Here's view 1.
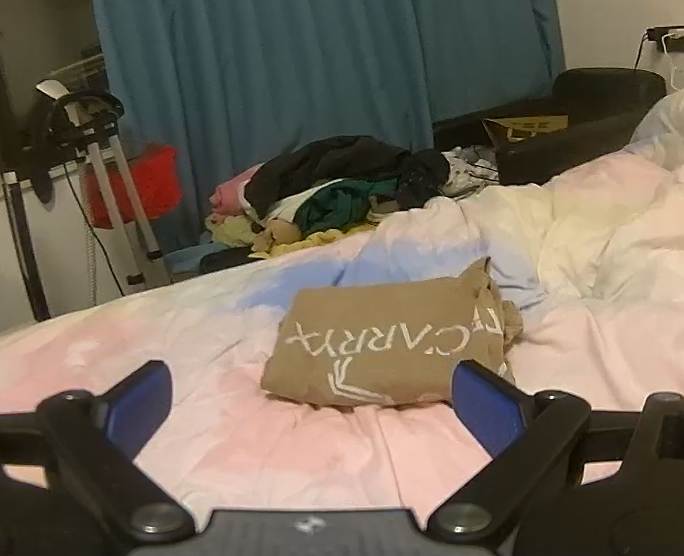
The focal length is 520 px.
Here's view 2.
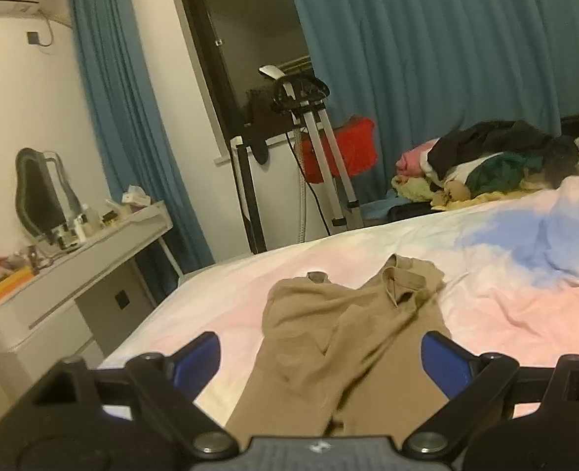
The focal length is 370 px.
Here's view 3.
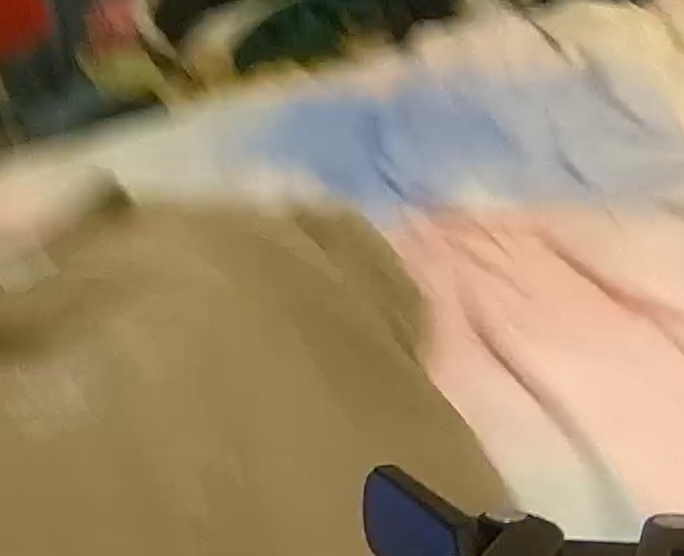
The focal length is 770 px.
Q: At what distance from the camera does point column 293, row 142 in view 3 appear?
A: 678 mm
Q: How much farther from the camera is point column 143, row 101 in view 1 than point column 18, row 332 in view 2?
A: 709 mm
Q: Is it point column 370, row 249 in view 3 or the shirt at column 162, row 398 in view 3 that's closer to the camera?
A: The shirt at column 162, row 398 in view 3
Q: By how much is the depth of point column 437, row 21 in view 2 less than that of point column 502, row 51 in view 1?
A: 487 mm
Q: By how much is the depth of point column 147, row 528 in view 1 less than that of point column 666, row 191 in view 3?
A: 491 mm
